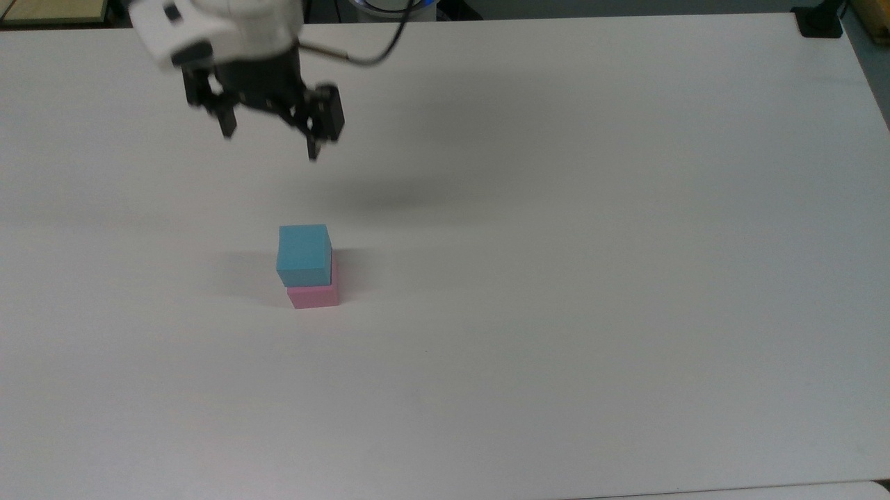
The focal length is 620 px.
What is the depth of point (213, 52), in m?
0.479
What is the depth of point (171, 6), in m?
0.465
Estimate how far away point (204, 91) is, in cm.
61.6
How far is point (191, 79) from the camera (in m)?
0.581
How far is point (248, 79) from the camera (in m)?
0.527
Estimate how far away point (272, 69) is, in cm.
52.3
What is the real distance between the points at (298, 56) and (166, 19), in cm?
11.7
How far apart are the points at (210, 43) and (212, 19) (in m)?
0.019
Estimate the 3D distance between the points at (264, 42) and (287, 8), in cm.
3.3
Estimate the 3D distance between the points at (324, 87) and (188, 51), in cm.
13.9
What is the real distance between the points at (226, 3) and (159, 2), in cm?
6.2
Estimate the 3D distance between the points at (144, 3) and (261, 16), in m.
0.091
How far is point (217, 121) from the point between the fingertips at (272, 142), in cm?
5.8
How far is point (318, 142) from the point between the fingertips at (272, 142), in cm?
6.4
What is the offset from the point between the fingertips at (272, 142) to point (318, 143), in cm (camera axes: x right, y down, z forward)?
5.6, 0.6, -3.0
